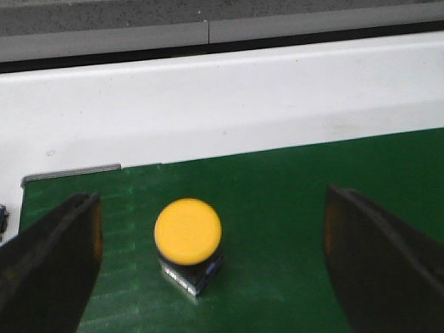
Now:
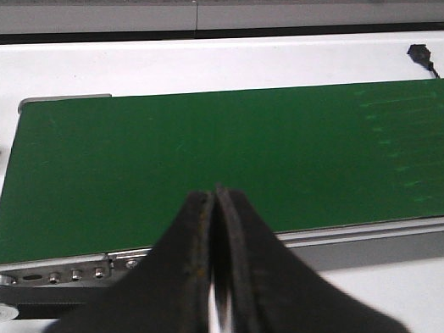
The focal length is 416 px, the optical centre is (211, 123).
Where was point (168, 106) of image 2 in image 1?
[182, 177]
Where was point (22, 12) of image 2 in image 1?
[16, 42]
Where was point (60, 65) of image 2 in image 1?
[63, 99]
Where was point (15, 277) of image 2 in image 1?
out of view
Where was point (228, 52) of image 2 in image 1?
[244, 71]
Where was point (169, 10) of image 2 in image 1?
[177, 29]
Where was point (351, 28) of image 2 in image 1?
[382, 31]
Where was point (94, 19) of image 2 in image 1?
[96, 43]
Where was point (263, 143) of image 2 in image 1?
[288, 225]
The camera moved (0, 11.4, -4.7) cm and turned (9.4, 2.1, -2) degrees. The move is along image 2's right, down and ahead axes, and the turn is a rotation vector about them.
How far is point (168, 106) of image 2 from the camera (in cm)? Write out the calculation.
Same point in image 1: (182, 177)
Lens distortion: small
With the camera's turn undone = (182, 177) rotated by (-9.4, -2.1, 2) degrees = (162, 247)
Parallax in y = 247 − 106 = 141 px
Pixels from centre = 247 − 123 = 124 px
Depth = (focal length × move down − pixels from centre × move ahead) / parallax = (416 × 11.4 − 124 × (-4.7)) / 141 = (4742.4 − (-582.8)) / 141 = 5325.2 / 141 = 37.8 cm
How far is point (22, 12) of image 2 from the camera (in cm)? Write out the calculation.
Same point in image 1: (16, 42)
Lens distortion: small
With the camera's turn undone = (16, 42) rotated by (-9.4, -2.1, 2) degrees = (3, 103)
Parallax in y = 103 − 12 = 91 px
Pixels from centre = 103 − 123 = -20 px
Depth = (focal length × move down − pixels from centre × move ahead) / parallax = (416 × 11.4 − (-20) × (-4.7)) / 91 = (4742.4 − 94) / 91 = 4648.4 / 91 = 51.1 cm
